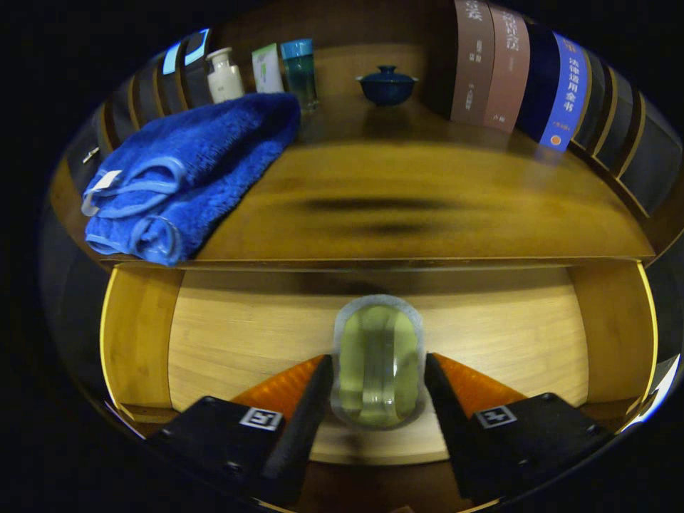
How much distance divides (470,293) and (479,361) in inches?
2.95

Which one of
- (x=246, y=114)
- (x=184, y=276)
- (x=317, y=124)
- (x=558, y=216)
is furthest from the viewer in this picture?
(x=184, y=276)

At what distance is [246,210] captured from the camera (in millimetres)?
130

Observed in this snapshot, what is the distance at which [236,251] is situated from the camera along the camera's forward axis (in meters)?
0.11

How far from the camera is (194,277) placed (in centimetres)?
26.0

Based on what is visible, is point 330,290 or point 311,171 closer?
point 311,171

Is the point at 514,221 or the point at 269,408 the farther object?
the point at 514,221

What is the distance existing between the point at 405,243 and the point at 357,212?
0.03m

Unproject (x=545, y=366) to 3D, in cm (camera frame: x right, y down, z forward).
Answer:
(18.7, 12.1, 13.2)

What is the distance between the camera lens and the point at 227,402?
2.66 inches

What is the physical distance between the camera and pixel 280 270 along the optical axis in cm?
10.7

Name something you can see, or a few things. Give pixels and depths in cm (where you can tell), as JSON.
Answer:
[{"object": "pale tube", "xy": [267, 68]}, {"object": "dark blue lidded bowl", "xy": [386, 84]}, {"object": "teal tumbler", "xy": [298, 71]}, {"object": "white bottle", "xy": [225, 75]}, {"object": "folded blue towel", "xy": [182, 171]}, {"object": "open drawer", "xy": [510, 335], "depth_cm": 16.1}]

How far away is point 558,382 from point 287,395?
0.24 metres

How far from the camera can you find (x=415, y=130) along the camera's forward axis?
0.566 feet

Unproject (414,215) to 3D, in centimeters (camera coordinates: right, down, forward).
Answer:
(3.5, -2.3, 10.8)

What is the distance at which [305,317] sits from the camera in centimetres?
21.0

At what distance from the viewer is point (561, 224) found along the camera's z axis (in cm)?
9.2

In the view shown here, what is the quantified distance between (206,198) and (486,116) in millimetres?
261
